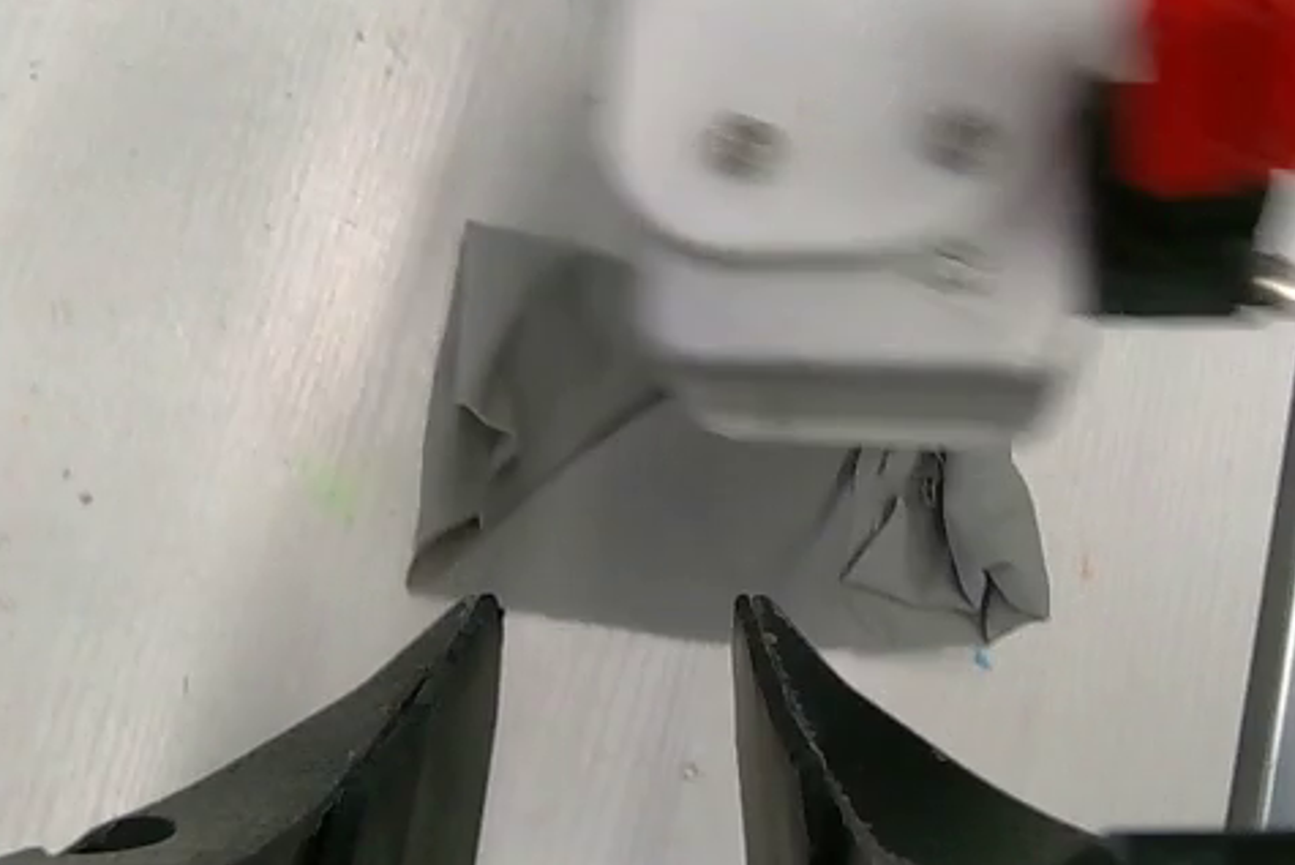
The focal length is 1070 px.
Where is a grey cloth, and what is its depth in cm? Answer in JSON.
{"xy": [582, 500], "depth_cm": 24.6}
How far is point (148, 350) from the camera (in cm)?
22.7
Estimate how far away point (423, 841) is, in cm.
9.5
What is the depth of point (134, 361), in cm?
22.6
